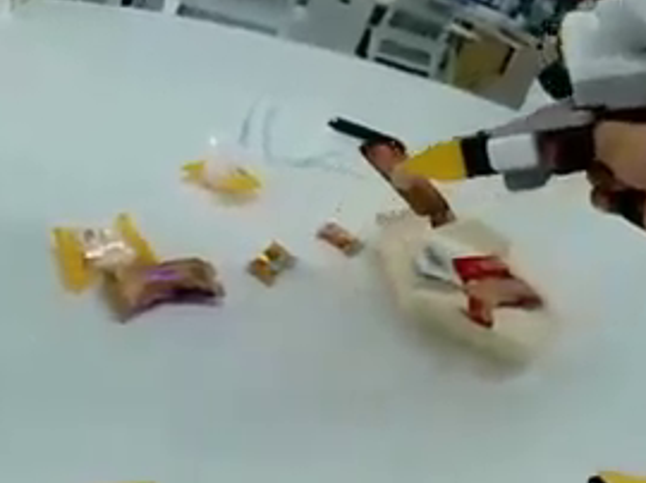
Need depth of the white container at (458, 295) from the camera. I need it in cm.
46.6
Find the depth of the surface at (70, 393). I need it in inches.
10.4
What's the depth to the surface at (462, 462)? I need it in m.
0.318
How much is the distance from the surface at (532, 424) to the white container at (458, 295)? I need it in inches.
5.7
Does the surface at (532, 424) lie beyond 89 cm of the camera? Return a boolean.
False
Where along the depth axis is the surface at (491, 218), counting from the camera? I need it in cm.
66.9
